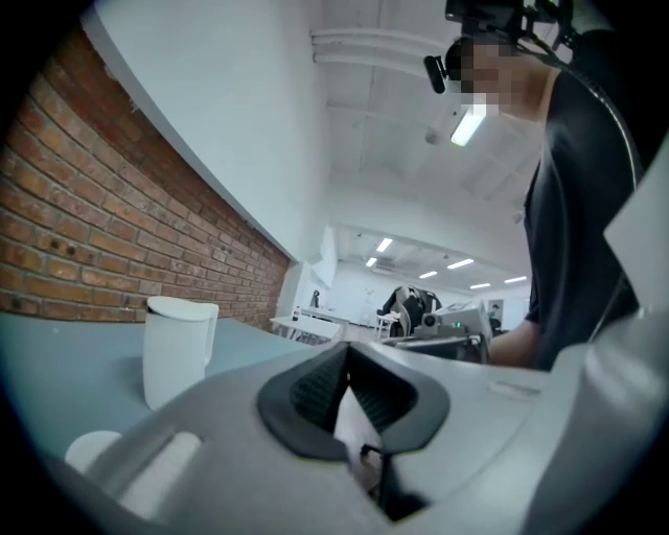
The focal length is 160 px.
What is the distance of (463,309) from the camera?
0.547 feet

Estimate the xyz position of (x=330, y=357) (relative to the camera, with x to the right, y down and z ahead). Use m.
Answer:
(-0.006, 0.057, 0.086)

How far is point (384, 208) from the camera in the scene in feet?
7.273

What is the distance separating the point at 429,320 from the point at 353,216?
2.114 meters

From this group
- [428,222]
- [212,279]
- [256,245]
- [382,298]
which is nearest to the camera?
[212,279]

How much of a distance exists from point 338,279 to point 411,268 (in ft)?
7.441

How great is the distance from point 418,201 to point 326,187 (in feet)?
4.832

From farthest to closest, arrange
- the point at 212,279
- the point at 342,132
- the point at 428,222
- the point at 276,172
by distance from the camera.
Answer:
the point at 428,222 > the point at 342,132 > the point at 276,172 > the point at 212,279

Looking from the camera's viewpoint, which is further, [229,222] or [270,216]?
[270,216]

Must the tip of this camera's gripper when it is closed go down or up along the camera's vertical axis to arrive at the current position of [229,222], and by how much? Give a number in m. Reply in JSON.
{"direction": "up", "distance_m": 0.305}

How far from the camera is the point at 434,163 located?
2.014 m

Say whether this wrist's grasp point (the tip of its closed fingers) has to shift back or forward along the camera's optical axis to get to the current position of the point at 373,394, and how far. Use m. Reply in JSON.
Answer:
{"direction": "back", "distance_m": 0.034}

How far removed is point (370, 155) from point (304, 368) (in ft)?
8.968

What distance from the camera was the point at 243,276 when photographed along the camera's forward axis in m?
1.044

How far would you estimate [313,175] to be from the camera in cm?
163.6

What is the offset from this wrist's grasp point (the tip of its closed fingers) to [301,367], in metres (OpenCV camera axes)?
(-0.028, 0.000, -0.039)

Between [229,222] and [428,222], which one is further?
[428,222]

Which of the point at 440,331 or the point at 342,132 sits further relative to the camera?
the point at 342,132

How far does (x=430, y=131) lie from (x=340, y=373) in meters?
2.138

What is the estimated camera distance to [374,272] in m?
4.898

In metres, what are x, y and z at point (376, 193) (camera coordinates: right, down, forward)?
(0.561, -1.087, 2.276)

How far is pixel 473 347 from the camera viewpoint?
0.134m

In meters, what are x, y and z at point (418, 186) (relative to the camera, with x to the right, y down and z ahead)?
(1.315, -1.309, 2.332)

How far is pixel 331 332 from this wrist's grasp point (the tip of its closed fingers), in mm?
1481

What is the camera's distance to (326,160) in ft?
6.422

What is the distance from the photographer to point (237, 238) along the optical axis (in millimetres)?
918

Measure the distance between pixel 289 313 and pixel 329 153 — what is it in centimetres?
226.8
